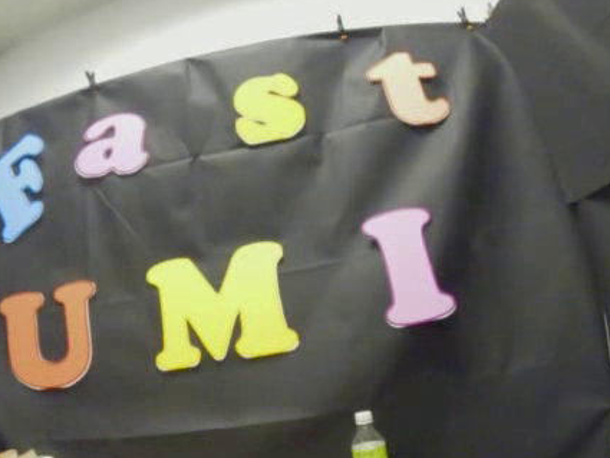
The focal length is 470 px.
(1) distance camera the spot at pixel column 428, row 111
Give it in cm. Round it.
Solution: Around 122 centimetres.
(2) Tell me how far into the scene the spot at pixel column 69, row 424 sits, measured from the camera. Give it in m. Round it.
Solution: Around 0.97 metres.
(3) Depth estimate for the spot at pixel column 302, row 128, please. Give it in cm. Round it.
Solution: Around 126 centimetres.
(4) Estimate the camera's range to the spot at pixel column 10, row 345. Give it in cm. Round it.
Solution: Around 104 centimetres.
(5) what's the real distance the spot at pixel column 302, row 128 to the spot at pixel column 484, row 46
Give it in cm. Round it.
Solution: Around 65 centimetres.
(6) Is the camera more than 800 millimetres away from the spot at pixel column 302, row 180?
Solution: Yes.
